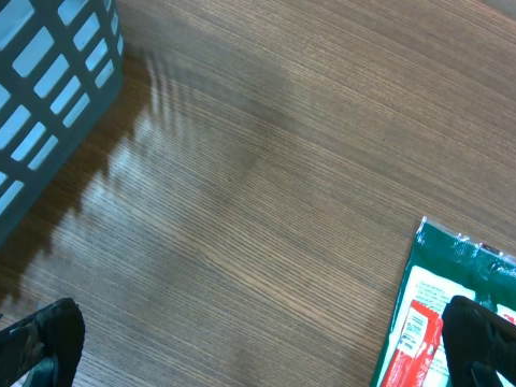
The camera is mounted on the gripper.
distance left right from fingers to the green packet @ (456, 267) in centimeters? No need to be exact.
Answer: right: 16
How far in front of the end effector tip, along its axis, is the green packet @ (456, 267) in centimeters? No need to be exact.
Answer: 17
